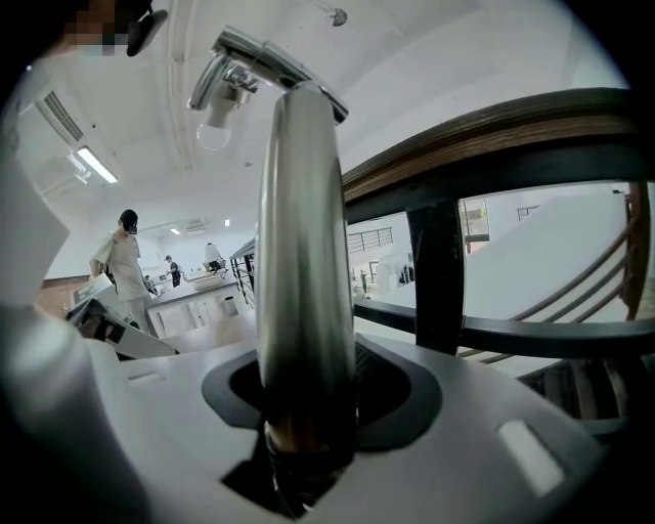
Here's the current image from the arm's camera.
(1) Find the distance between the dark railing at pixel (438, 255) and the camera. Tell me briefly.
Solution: Roughly 14.6 centimeters.
